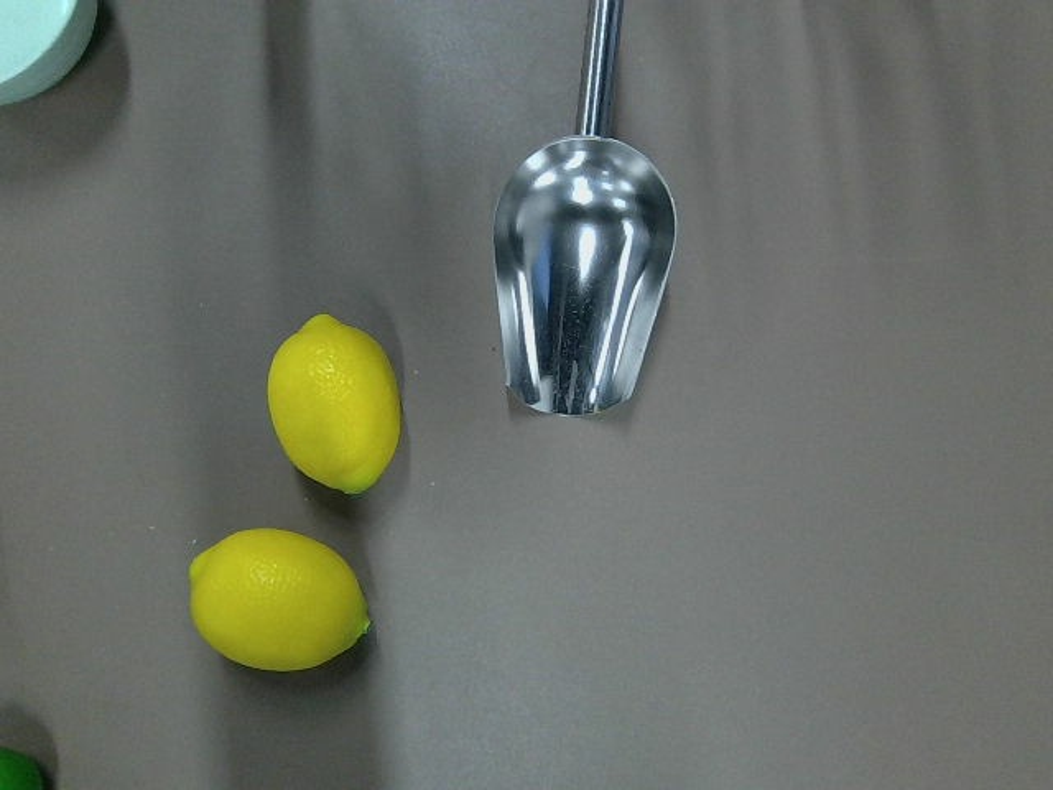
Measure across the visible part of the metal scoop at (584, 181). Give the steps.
True span ≈ 19.1 cm
Opposite edges: (584, 53), (584, 413)
Span in pixels = 413 - 53 = 360 px
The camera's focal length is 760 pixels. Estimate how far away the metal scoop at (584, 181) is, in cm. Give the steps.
Depth = focal length * true span / span in pixels = 760 * 19.1 / 360 = 40.3 cm
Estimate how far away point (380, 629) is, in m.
0.422
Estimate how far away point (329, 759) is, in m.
0.418
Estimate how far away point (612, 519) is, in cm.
43.1
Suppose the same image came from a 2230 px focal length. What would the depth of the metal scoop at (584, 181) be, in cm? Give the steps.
Depth = focal length * true span / span in pixels = 2230 * 19.1 / 360 = 118.3 cm
